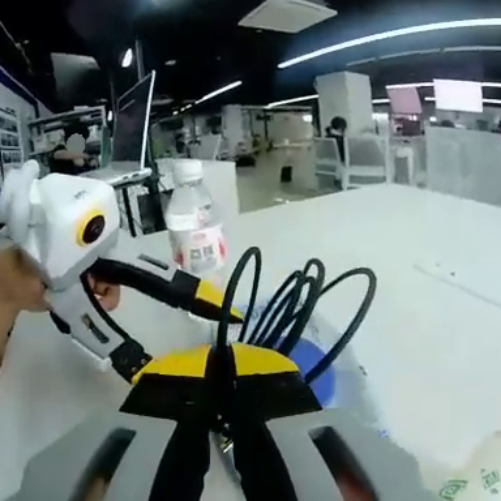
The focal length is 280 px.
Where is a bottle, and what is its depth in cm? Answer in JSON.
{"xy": [192, 218], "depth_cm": 27.5}
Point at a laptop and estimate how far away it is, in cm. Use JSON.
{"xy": [133, 149], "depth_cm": 65.5}
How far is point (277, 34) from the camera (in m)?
3.456
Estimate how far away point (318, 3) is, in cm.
224.9
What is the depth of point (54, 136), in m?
4.322
